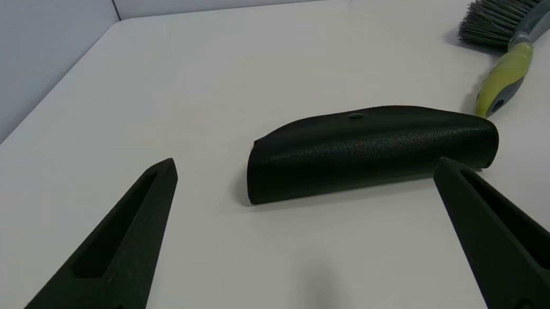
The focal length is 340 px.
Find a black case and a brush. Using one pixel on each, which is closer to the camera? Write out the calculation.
Black case: pixel (341, 151), depth ~ 22.9 cm
Brush: pixel (511, 14), depth ~ 37.0 cm
Comparison: 22.9 < 37.0
Closer to the camera: black case
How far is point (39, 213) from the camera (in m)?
0.26
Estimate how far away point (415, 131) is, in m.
0.23
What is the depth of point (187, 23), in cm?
57.3
